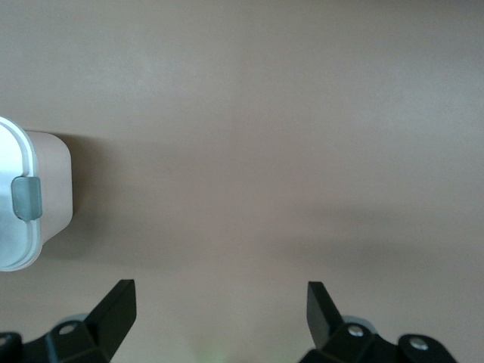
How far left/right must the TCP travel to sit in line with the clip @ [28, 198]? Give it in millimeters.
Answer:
It comes to 299mm left.
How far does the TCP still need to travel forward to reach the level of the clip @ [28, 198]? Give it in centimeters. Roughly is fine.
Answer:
About 26cm, forward only.
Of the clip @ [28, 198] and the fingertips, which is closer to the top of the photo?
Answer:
The clip @ [28, 198] is closer to the top edge than the fingertips.
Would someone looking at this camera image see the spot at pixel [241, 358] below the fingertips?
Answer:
Yes.
